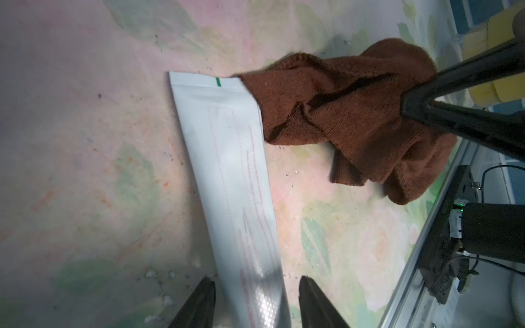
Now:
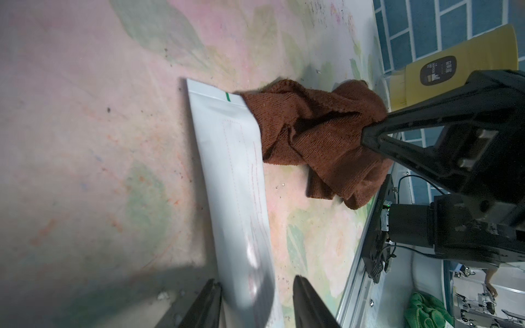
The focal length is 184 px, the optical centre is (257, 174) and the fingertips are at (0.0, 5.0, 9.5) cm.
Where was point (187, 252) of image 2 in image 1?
[177, 235]
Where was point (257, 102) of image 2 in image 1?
[257, 81]
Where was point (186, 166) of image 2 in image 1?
[177, 148]
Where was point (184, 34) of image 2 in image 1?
[176, 18]
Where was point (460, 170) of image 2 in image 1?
out of view
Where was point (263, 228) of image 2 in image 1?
[264, 220]
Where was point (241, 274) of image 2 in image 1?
[231, 263]
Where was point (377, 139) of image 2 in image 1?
[422, 106]
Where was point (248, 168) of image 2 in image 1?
[242, 155]
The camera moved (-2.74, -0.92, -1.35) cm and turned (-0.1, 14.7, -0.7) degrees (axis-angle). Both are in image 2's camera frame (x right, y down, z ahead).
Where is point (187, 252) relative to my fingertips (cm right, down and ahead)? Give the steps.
Same point in image 1: (177, 235)
Lens distortion: small
With the camera's turn undone = (177, 235) rotated by (0.1, -14.7, 0.7) degrees = (111, 243)
Shift in x = 111 - 187 = -76 px
Pixels from centre = 111 - 257 = -146 px
Depth = (focal length * move right - pixels from centre * move ahead) / shift = (184 * (-2.74) - (-146) * (-1.35)) / (-76) = (-504.16 - 197.1) / (-76) = -701.26 / (-76) = 9.2 cm
Right of the camera ≈ -3.5 cm
Down from the camera ≈ 3.7 cm
From the fingertips = (right, down, depth) - fingertips = (-3.5, 3.7, 9.2) - (0.0, 5.0, 9.5) = (-3.5, -1.3, -0.3) cm
Between the fingers? maybe
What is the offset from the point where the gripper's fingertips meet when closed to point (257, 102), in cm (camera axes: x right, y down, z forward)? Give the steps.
Same point in image 1: (257, 81)
Lens distortion: small
With the camera's turn undone = (257, 81) rotated by (0.1, -14.7, 0.7) degrees = (210, 77)
Shift in x = 210 - 257 = -47 px
Pixels from centre = 210 - 257 = -47 px
Depth = (focal length * move right - pixels from centre * move ahead) / shift = (184 * (-2.74) - (-47) * (-1.35)) / (-47) = (-504.16 - 63.45) / (-47) = -567.61 / (-47) = 12.1 cm
Right of the camera ≈ 0.0 cm
Down from the camera ≈ -4.4 cm
From the fingertips = (right, down, depth) - fingertips = (0.0, -4.4, 12.1) - (0.0, 5.0, 9.5) = (0.0, -9.4, 2.6) cm
Between the fingers? no
